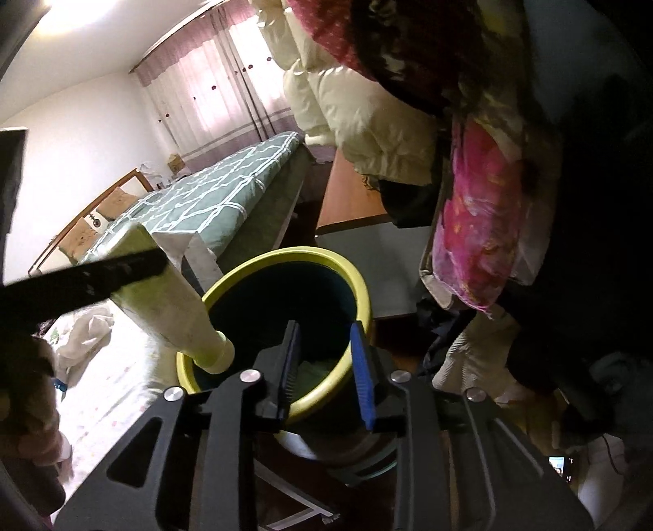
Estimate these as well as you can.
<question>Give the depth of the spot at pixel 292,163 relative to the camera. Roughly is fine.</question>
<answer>Looking through the camera, the spot at pixel 292,163 is about 171cm away.</answer>
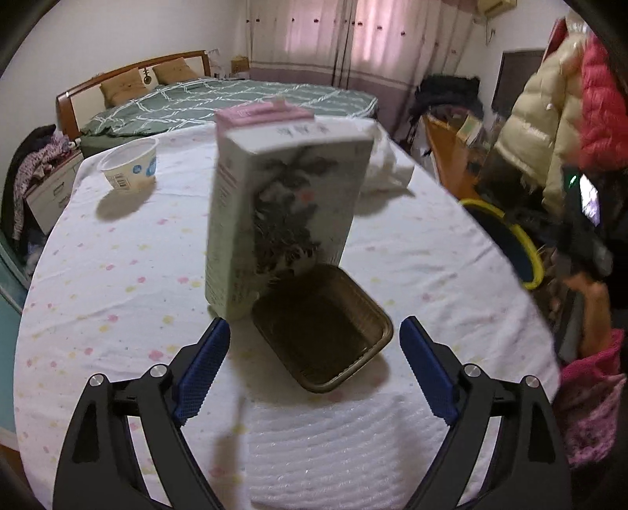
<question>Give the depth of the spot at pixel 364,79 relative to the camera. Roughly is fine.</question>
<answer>Looking through the camera, the spot at pixel 364,79 is about 228cm away.</answer>
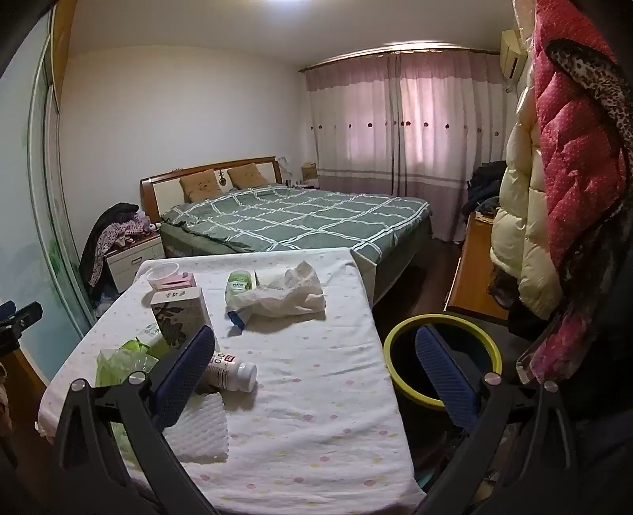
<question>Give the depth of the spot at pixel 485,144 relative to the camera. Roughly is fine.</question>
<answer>Looking through the camera, the spot at pixel 485,144 is about 215cm away.</answer>
